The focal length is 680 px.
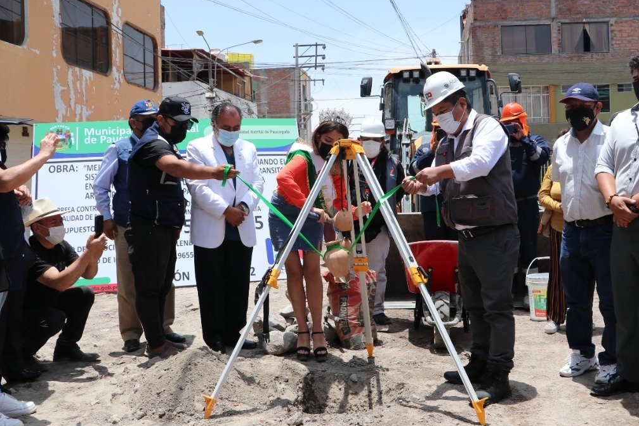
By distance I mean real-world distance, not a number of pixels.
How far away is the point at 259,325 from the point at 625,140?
11.0 feet

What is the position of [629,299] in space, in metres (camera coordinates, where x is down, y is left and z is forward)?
(0.53, -1.91, 4.12)

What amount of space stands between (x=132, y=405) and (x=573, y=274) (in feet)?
10.2

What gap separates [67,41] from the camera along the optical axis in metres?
14.7

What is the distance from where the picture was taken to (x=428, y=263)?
591cm

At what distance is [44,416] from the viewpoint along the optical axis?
171 inches

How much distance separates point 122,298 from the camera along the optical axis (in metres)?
6.00

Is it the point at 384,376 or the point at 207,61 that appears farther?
the point at 207,61

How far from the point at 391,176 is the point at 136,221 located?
2.44 meters

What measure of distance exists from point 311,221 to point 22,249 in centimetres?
203

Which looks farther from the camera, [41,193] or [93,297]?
[41,193]

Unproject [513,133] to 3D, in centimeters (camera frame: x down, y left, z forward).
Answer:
(-80, -195, 674)

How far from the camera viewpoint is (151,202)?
5.22 metres

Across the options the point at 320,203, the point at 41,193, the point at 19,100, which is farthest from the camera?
the point at 19,100

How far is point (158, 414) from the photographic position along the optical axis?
4175mm

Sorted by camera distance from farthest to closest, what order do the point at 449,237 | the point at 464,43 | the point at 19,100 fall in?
the point at 464,43 > the point at 19,100 > the point at 449,237

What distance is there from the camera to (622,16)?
103 ft

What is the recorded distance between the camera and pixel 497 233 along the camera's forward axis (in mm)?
4239

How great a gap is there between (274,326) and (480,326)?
7.02ft

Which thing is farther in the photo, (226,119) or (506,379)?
(226,119)

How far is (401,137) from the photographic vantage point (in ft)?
33.6

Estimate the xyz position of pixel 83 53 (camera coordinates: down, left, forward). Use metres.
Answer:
(-3.68, 5.43, 15.66)

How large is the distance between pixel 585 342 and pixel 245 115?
35.9 meters
